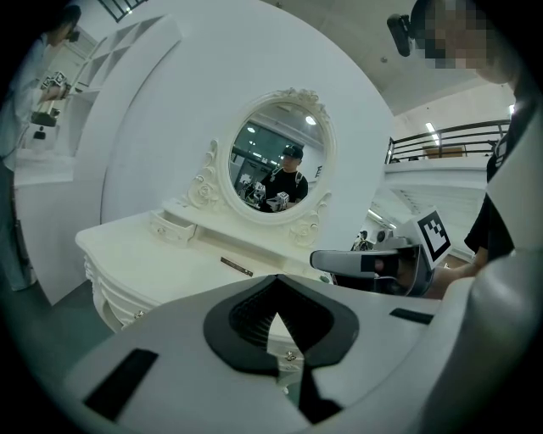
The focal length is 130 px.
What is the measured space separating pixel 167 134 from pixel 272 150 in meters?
0.56

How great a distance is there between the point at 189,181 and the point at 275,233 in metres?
0.49

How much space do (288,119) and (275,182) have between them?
1.078 feet

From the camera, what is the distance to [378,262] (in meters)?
0.12

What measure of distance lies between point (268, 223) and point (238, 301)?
533 millimetres

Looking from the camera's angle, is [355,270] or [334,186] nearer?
[355,270]

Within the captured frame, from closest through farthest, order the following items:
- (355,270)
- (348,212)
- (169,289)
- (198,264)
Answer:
(355,270)
(169,289)
(198,264)
(348,212)

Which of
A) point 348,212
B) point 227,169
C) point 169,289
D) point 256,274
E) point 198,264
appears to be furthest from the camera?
point 348,212

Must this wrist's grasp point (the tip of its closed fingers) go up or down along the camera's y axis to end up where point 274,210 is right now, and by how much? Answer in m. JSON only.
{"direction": "up", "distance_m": 0.076}

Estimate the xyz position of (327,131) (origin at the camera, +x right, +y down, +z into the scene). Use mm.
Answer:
(277, -420, 547)

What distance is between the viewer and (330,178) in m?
0.60

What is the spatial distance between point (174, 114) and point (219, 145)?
1.176ft

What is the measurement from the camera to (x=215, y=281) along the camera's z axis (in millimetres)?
324

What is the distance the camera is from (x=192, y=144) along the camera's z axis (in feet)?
1.68

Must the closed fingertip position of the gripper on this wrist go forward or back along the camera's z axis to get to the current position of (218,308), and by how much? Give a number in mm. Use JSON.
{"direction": "back", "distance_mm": 51}

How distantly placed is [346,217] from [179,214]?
2.699 ft

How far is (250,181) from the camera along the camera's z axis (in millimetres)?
594

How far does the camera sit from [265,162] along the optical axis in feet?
1.93

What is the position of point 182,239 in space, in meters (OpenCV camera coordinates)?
(-0.306, 0.083, 0.382)

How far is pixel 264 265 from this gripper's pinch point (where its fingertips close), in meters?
0.46

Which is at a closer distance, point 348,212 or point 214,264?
point 214,264

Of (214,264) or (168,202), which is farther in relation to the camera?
(168,202)

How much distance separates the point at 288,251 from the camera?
55.1 centimetres

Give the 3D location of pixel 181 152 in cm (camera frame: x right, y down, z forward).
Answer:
(-44.5, -31.1, 51.5)

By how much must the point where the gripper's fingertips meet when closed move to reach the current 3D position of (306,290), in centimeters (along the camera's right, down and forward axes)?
(1.6, -0.1, -3.0)

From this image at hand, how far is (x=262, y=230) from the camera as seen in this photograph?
0.61 m

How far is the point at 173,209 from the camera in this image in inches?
16.79
